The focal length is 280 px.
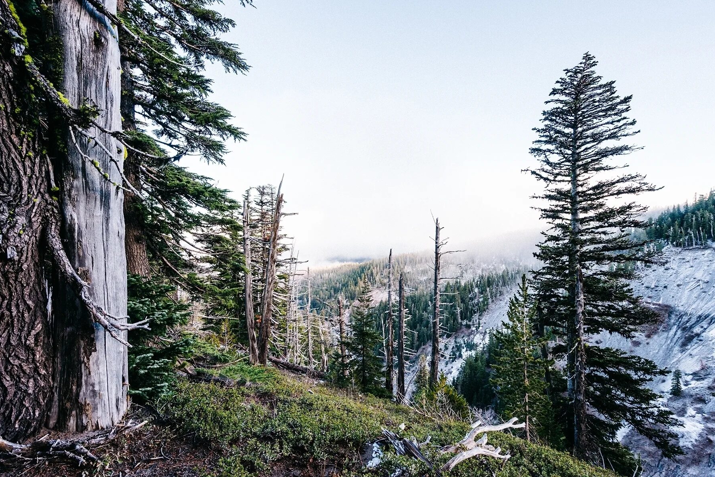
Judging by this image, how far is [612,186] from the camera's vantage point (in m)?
11.4

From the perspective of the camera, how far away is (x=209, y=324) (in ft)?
45.9

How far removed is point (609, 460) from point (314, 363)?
886 inches

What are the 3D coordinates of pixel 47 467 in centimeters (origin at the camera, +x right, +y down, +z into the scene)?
(-298, 220, 270)

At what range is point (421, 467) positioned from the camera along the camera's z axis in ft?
11.4

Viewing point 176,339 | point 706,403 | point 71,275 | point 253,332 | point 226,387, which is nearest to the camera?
point 71,275

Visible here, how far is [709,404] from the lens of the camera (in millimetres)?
32878

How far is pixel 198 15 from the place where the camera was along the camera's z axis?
583 centimetres

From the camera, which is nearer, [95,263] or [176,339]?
[95,263]

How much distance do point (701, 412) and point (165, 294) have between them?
177ft

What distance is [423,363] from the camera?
3089cm

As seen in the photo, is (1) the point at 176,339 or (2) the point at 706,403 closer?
(1) the point at 176,339

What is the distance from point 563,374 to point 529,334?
6703 mm

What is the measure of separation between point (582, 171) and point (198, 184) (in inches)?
566

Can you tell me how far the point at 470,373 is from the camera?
159ft

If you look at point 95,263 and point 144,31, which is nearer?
point 95,263

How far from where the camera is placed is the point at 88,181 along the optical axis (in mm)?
3236

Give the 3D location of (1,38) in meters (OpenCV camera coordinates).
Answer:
(-3.28, -1.84, 2.56)

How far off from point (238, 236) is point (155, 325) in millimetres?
2795

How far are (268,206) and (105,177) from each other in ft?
59.8

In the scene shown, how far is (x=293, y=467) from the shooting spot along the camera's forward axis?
137 inches

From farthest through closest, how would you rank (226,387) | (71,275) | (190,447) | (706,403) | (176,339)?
(706,403) → (226,387) → (176,339) → (190,447) → (71,275)

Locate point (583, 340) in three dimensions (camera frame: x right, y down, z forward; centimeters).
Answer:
(918, 415, 1157)
